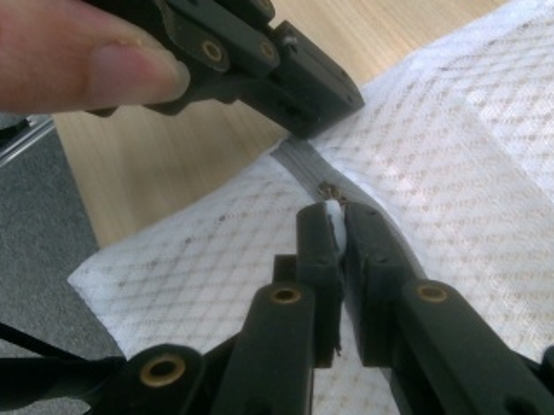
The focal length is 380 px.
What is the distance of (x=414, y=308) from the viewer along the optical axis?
6.3 centimetres

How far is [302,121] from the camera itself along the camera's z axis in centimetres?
12.8

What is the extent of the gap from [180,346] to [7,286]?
1162 millimetres

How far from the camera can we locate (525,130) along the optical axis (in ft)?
0.40

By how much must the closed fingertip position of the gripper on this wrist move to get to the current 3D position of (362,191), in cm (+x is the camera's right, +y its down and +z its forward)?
(1.5, -1.2, 2.3)

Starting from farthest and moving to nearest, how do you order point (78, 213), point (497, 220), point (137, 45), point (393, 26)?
point (78, 213) → point (393, 26) → point (497, 220) → point (137, 45)

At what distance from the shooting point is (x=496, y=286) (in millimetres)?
115

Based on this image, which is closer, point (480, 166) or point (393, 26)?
point (480, 166)

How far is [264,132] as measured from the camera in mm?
156

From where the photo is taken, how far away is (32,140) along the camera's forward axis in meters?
1.09

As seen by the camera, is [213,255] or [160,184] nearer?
[213,255]

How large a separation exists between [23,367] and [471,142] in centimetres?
31.9

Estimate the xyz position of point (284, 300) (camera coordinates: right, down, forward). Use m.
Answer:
(0.002, 0.017, 0.071)

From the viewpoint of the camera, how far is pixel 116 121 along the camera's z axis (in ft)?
0.59

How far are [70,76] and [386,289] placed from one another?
7.0 centimetres

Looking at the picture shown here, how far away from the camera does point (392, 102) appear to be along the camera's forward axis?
0.14 m

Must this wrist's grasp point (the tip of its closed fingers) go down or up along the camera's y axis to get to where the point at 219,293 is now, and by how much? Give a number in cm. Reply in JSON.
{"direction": "down", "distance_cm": 2.3}

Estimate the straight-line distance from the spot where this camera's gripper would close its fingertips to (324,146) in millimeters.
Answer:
43

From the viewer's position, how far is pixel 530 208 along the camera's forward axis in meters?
0.12

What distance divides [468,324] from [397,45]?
125 millimetres

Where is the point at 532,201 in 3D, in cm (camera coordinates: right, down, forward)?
(8.4, -0.2, 11.7)

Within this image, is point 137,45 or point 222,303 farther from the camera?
point 222,303

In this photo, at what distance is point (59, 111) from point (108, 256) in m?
0.08

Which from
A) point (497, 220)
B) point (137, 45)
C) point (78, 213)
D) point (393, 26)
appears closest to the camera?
point (137, 45)

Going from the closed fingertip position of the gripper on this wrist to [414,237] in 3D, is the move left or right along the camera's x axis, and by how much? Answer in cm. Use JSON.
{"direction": "right", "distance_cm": 3.1}

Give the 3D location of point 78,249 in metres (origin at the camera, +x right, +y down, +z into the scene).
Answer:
(-0.484, 0.104, 0.953)
